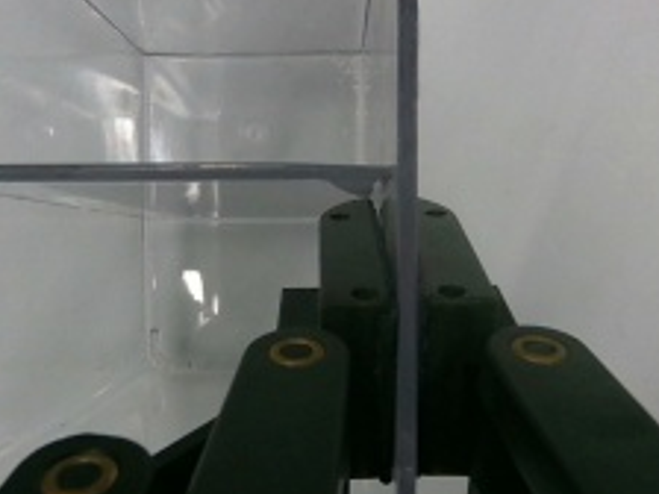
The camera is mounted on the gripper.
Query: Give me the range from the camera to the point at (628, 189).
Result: 165 millimeters
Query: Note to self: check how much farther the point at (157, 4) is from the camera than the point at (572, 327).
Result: 30 millimeters
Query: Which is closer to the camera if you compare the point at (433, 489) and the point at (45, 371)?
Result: The point at (45, 371)
